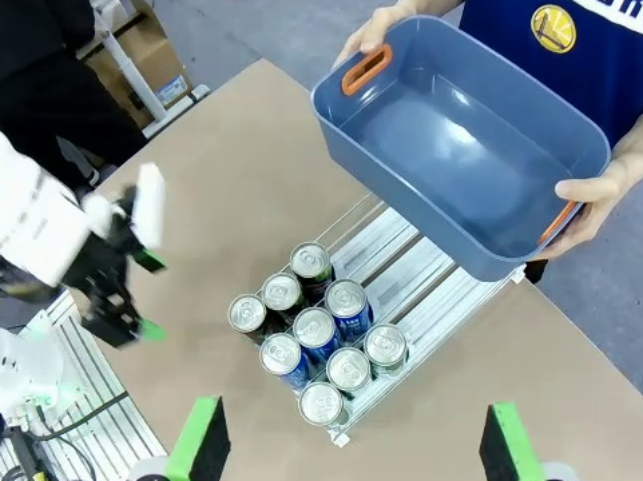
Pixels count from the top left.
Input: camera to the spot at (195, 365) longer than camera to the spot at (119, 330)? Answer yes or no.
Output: yes
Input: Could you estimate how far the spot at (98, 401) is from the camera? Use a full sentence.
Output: The depth at the spot at (98, 401) is 85.8 cm.
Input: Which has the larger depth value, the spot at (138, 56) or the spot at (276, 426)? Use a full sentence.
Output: In this photo, of the spot at (138, 56) and the spot at (276, 426), the more distant one is the spot at (138, 56).
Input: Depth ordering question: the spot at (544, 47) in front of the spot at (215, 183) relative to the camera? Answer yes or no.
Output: yes
